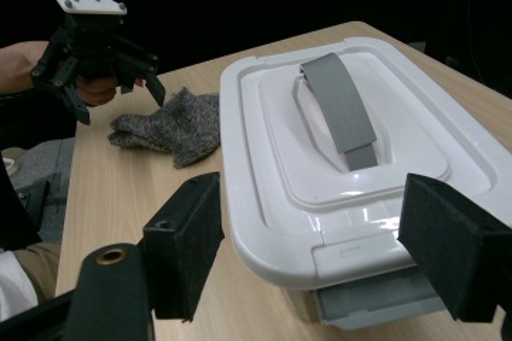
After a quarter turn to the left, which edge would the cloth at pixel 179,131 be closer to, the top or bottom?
Bottom
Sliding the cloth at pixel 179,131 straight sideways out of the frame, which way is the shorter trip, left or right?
Left
